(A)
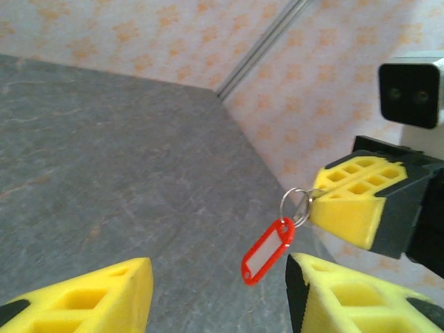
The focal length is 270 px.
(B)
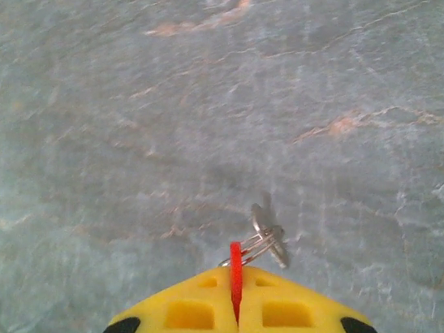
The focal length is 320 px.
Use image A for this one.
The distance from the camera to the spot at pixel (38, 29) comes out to 46 centimeters.
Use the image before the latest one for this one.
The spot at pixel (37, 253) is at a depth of 31 centimeters.
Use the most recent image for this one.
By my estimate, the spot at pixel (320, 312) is 7 centimeters from the camera.
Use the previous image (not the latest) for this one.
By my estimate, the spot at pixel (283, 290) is 53 centimeters from the camera.
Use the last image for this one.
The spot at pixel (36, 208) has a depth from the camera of 37 centimeters.
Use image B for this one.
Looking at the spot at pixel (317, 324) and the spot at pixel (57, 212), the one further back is the spot at pixel (57, 212).
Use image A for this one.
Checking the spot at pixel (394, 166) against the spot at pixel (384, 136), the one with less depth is the spot at pixel (394, 166).
